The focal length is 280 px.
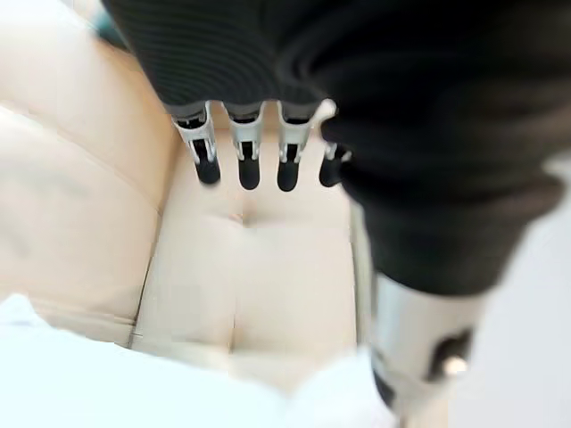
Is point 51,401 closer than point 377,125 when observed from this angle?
No

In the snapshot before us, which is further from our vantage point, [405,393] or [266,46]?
[405,393]

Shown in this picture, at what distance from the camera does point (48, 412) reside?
0.568 feet

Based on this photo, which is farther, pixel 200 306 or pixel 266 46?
pixel 200 306

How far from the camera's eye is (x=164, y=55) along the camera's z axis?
0.233 feet

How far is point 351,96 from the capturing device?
0.184 feet

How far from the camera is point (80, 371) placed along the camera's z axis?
0.678ft

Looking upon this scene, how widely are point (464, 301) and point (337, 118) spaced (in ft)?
0.17

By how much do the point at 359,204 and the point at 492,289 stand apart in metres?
0.04

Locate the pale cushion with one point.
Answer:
(54,374)

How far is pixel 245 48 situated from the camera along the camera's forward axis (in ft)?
0.21

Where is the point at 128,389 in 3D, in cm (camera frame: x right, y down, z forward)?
(-11.9, 11.5, 20.3)

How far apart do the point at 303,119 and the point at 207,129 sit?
0.166 ft

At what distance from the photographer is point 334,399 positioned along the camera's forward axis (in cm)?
19.6

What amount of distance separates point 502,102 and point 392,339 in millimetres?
70

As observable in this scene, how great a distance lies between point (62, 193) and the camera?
333mm

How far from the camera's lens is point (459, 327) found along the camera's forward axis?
7.6 centimetres

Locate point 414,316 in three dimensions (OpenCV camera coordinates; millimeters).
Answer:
(31, 22, 72)
